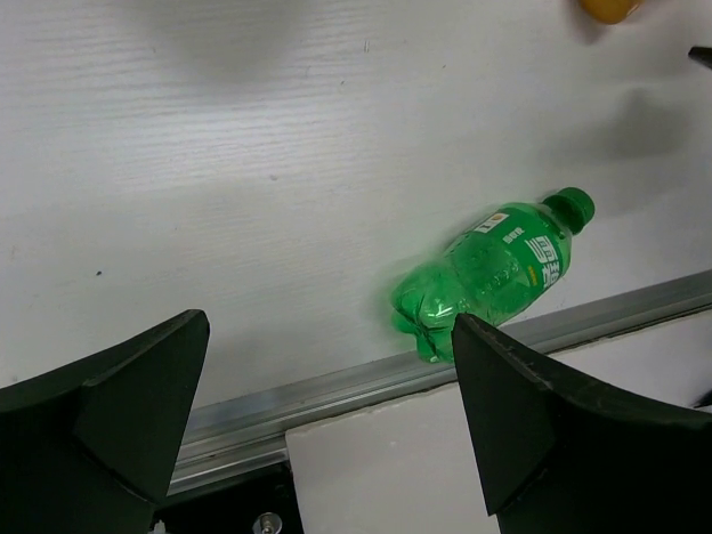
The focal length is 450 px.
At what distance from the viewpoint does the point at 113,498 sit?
0.090 m

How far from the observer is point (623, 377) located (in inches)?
14.58

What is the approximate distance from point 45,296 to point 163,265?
2.54 inches

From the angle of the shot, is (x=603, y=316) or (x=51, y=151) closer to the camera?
(x=51, y=151)

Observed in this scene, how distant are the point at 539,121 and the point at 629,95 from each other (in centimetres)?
8.0

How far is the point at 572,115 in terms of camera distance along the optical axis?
32.1 cm

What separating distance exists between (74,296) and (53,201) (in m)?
0.053

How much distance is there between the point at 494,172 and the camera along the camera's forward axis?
310 millimetres

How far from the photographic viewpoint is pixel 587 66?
31.8 centimetres

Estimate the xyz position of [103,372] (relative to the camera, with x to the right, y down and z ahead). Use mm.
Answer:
(-52, 22, 90)

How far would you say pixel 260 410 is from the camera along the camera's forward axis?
292mm

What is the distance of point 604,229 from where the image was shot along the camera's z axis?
34.6 cm

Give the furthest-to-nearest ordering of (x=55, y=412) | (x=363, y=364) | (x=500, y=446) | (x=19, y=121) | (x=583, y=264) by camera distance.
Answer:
1. (x=583, y=264)
2. (x=363, y=364)
3. (x=19, y=121)
4. (x=500, y=446)
5. (x=55, y=412)

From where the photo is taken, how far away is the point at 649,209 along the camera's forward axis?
357 millimetres

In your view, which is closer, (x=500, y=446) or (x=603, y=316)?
(x=500, y=446)

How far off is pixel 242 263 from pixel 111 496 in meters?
0.187

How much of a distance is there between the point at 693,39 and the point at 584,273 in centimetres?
19.2

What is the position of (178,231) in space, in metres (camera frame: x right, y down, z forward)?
(-0.102, -0.021, 0.255)

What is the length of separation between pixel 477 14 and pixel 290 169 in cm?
15.8

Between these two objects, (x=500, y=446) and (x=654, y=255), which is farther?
(x=654, y=255)

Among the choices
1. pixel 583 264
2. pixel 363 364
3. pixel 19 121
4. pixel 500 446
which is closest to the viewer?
pixel 500 446

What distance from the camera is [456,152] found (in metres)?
0.299

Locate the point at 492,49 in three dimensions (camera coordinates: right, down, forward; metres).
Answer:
(0.089, -0.142, 0.295)
